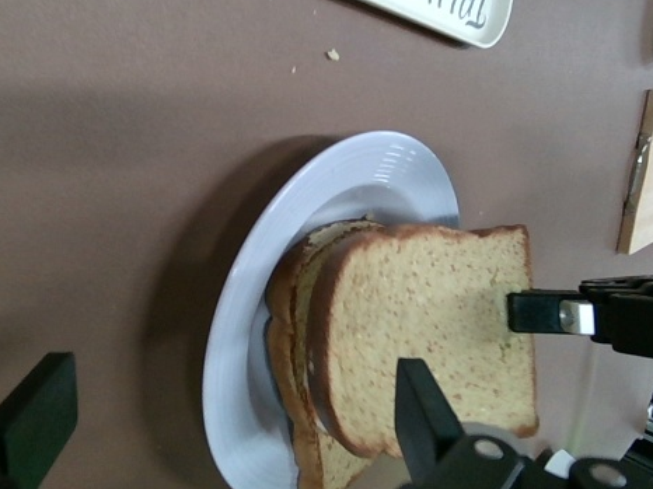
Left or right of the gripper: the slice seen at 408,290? Right
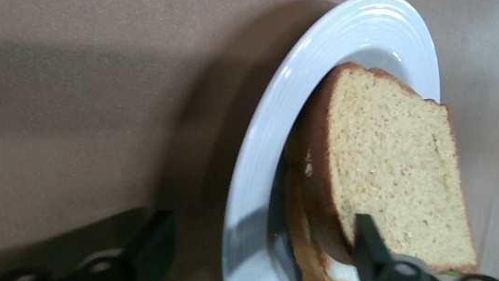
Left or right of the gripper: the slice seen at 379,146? Right
